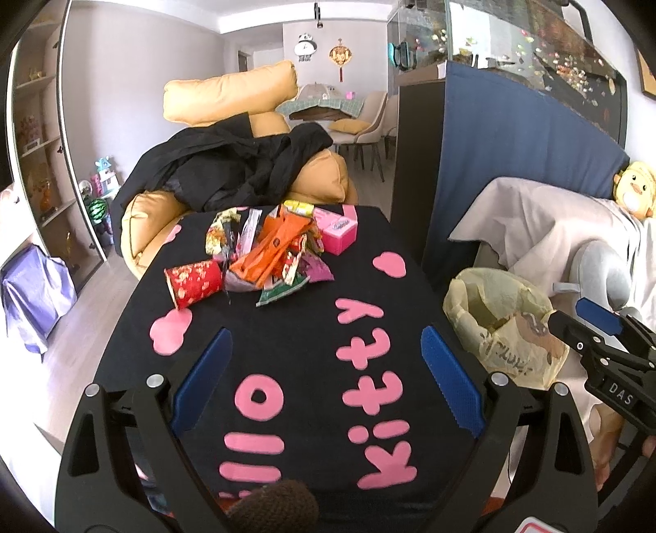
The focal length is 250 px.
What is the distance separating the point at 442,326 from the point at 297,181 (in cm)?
56.9

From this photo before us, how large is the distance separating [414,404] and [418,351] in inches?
3.14

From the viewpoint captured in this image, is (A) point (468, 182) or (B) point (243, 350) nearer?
(B) point (243, 350)

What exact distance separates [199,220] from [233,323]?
0.361m

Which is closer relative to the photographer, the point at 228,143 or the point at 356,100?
the point at 228,143

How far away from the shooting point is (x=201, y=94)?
83.0cm

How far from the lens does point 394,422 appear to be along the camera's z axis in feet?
0.742

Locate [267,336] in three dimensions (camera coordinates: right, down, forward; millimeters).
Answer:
(-77, 100, 320)

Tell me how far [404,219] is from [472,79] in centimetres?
55.8

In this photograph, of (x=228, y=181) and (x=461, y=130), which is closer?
(x=461, y=130)

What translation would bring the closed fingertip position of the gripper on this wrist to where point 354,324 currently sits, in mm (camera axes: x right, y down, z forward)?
(40, 52, 213)

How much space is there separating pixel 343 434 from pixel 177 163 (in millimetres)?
757

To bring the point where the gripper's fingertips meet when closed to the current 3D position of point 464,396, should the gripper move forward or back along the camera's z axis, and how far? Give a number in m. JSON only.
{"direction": "back", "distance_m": 0.064}

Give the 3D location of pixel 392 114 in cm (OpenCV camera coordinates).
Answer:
(69.6, -151.8, 220.6)

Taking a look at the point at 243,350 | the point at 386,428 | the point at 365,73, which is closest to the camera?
the point at 386,428

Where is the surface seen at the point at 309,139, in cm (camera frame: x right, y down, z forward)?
(-4.5, -35.3, 66.5)

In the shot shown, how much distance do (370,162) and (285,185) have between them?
2.270 meters

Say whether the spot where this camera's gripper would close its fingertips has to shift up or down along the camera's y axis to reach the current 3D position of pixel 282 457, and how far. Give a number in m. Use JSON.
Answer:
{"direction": "down", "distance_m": 0.160}

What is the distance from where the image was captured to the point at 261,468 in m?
0.179

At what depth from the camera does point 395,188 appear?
0.994 meters

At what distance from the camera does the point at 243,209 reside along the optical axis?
60.8 cm

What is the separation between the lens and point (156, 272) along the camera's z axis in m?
0.410

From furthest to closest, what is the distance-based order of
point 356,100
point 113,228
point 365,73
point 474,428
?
point 365,73 → point 356,100 → point 113,228 → point 474,428

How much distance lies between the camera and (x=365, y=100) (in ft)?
6.863

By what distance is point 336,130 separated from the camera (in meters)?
2.119

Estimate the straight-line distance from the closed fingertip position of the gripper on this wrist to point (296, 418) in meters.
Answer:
0.169

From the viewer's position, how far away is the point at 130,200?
0.591 meters
